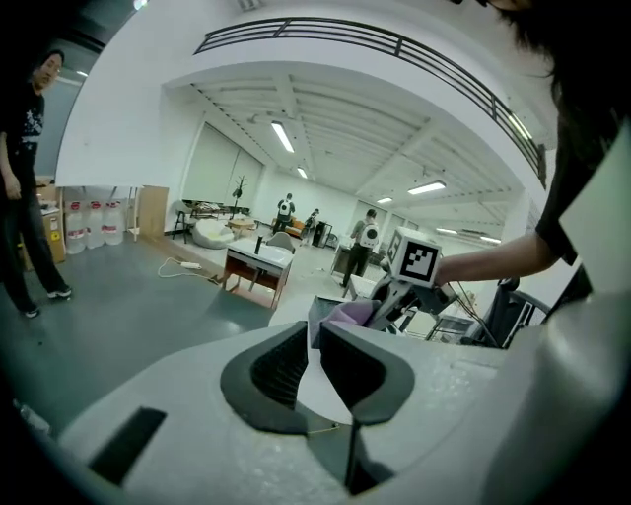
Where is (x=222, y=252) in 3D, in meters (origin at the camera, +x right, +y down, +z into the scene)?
(-1.861, 0.048, 2.665)

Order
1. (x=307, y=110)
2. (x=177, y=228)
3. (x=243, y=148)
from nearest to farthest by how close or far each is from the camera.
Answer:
(x=307, y=110)
(x=177, y=228)
(x=243, y=148)

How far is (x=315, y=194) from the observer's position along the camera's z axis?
484.2 cm

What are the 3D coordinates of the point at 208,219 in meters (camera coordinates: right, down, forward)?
(-2.516, -0.704, 3.001)

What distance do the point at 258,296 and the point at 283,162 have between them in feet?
15.285

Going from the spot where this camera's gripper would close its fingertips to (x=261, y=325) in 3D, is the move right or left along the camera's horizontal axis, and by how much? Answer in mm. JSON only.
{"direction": "left", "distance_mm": 457}

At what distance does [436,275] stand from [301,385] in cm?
33.7

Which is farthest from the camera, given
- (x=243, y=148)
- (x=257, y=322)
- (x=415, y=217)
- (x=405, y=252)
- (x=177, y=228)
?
(x=415, y=217)

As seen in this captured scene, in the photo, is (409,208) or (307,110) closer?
(307,110)

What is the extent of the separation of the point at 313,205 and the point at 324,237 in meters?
1.146

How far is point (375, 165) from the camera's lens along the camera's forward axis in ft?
10.546

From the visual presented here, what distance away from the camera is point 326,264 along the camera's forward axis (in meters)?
4.204

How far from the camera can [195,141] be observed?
7.134 ft

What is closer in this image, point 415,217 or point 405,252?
point 405,252

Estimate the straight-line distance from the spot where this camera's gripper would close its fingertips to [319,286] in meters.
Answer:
2.799

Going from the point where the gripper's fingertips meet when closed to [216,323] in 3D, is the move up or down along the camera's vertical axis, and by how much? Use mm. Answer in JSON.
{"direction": "down", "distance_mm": 507}

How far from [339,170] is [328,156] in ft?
2.587

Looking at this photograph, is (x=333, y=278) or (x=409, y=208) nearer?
(x=333, y=278)

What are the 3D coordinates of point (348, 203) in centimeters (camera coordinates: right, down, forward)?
(108.6, -155.7, 485.8)

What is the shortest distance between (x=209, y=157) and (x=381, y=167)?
417.8 cm

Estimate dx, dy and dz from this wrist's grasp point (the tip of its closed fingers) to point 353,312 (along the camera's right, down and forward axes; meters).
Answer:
(0.059, 0.060, 0.144)

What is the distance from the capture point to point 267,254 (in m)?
1.381

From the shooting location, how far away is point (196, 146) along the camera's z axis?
233.0 centimetres

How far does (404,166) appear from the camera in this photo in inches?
105.44

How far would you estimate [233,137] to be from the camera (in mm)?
3150

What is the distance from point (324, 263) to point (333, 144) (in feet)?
10.123

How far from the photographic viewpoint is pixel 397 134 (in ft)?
5.967
